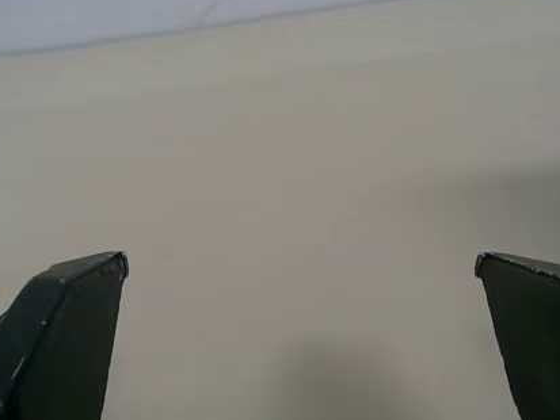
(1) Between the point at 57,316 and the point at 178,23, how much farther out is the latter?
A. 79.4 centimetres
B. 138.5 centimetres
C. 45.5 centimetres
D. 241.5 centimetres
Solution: C
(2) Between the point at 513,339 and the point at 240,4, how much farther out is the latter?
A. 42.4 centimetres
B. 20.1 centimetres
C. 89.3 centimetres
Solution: A
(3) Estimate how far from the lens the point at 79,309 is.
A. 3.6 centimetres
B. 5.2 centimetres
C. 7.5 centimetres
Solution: C
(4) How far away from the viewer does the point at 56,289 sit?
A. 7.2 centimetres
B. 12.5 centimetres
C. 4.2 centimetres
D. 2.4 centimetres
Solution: A
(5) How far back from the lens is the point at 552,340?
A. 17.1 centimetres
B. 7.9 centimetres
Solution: B
